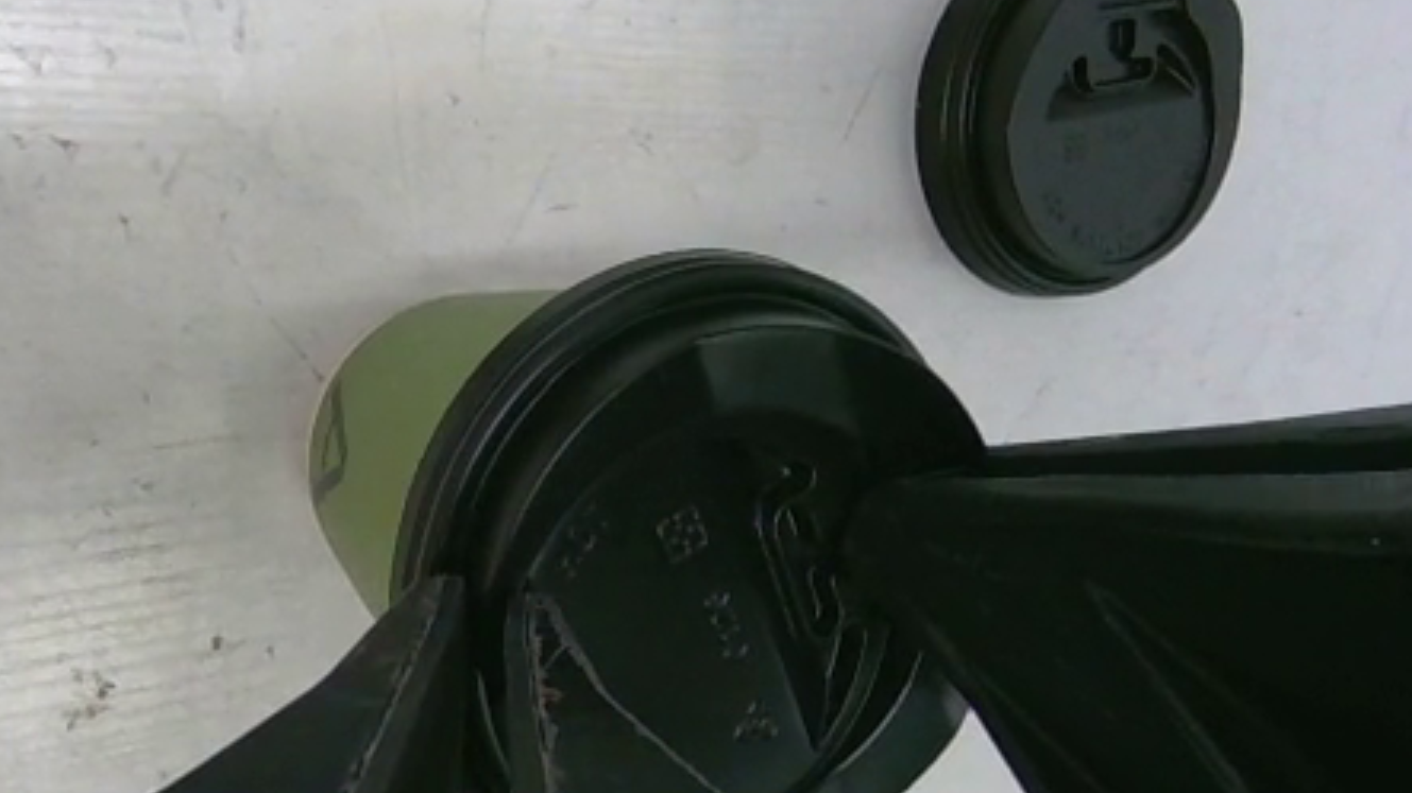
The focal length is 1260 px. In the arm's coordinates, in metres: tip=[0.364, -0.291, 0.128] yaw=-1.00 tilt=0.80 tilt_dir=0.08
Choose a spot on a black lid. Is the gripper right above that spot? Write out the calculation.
Black lid: pixel (1085, 62)
Spot straight below the gripper: (472, 611)
Offset right in the picture ≈ 0.195 m
Offset up in the picture ≈ 0.083 m
Picture right, in the arm's axes = (cos(yaw), sin(yaw)) = (cos(-1.00), sin(-1.00)) = (0.540, -0.841)
Picture up, in the arm's axes = (-sin(yaw), cos(yaw)) = (0.841, 0.540)
Move = offset right · picture right + offset up · picture up = 0.195 · (0.540, -0.841) + 0.083 · (0.841, 0.540) = (0.175, -0.119) m
New position = tip + move = (0.364, -0.291) + (0.175, -0.119) = (0.539, -0.410) m
Distance to move = √(0.175² + (-0.119)²) = 0.212 m
Lined up (within 0.02 m)? 0.212 ≥ 0.02, so no
